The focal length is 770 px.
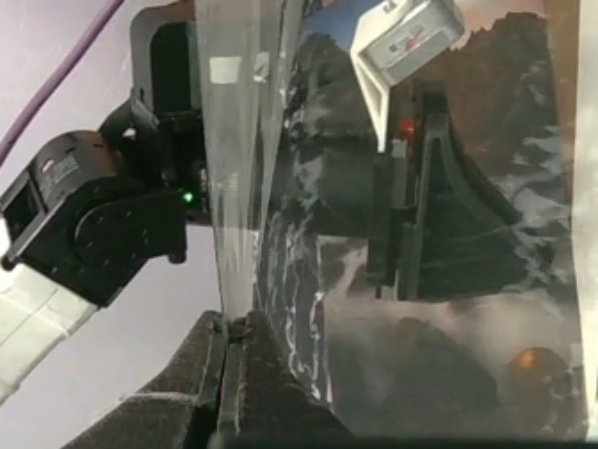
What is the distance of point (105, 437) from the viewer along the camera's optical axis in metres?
0.083

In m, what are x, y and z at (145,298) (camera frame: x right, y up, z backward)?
(-0.171, -0.082, -0.847)

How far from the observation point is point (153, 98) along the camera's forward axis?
1.223 feet

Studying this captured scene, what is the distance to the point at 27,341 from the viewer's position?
1.271 feet

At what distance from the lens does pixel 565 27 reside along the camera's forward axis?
0.473 metres

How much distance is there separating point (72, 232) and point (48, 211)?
1.5 cm

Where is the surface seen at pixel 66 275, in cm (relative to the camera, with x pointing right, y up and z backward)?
(-11.5, -2.5, -37.6)

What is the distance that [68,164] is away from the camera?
14.87 inches

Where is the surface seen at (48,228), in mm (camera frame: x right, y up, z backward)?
(-119, -2, -363)

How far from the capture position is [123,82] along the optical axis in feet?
2.675

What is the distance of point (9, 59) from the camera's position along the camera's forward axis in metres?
0.761

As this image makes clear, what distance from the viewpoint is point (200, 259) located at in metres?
0.872

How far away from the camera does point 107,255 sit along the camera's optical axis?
14.84 inches
